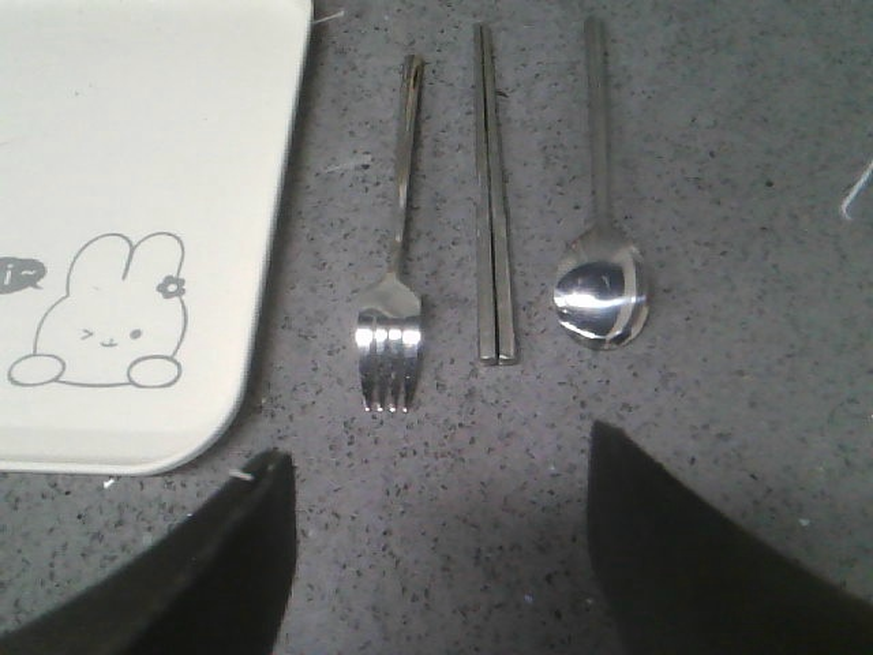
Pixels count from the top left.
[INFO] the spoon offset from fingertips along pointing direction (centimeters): 15
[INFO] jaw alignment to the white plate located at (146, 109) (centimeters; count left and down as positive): [14, -5]
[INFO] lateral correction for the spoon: right
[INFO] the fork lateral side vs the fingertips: left
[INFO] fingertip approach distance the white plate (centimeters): 24
